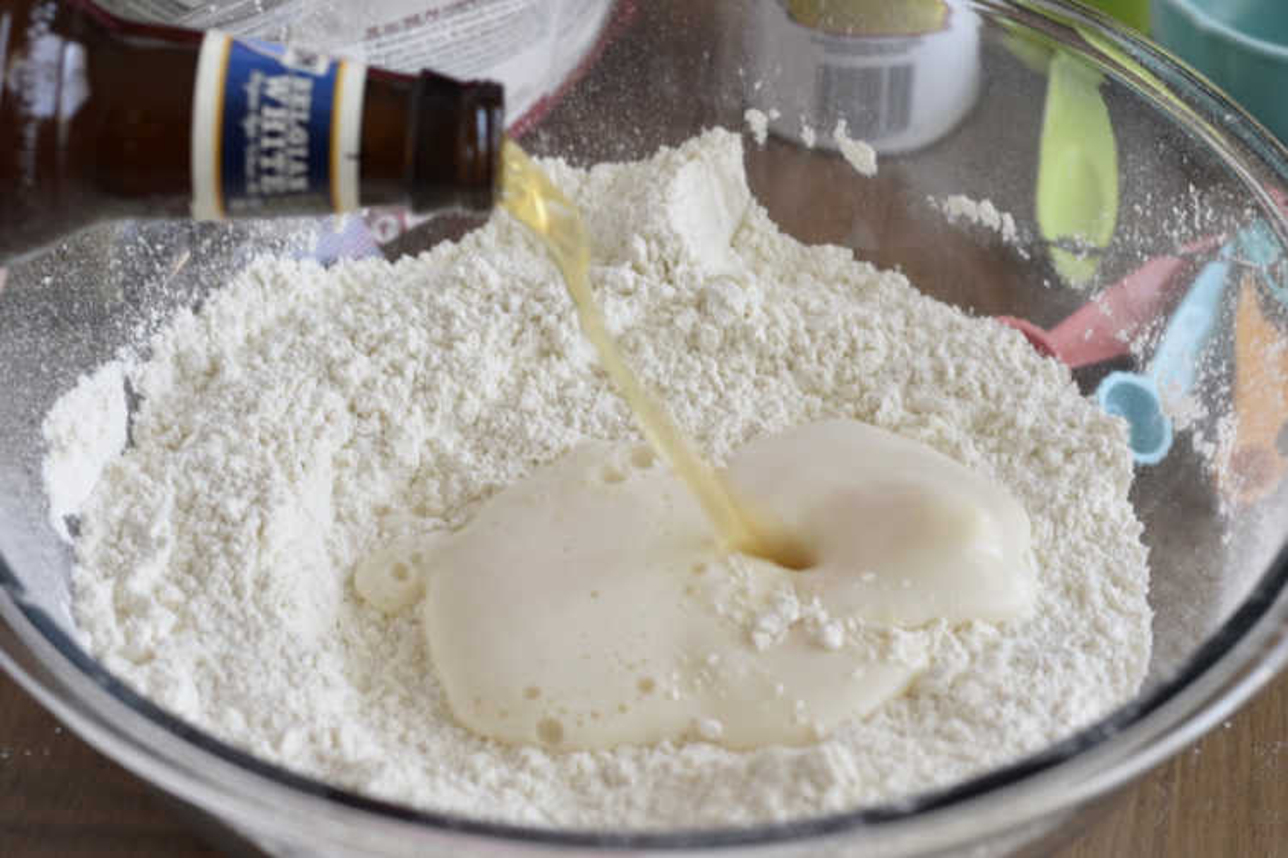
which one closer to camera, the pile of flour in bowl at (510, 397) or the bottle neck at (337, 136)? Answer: The bottle neck
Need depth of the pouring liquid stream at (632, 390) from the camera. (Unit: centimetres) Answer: Around 45.8 cm
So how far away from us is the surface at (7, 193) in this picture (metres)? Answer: Around 0.401 m
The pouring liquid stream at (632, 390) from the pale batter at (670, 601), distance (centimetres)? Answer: Around 4.5 cm
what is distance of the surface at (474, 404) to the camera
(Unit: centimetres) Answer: Around 50.0 cm
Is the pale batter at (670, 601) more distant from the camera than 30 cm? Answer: Yes
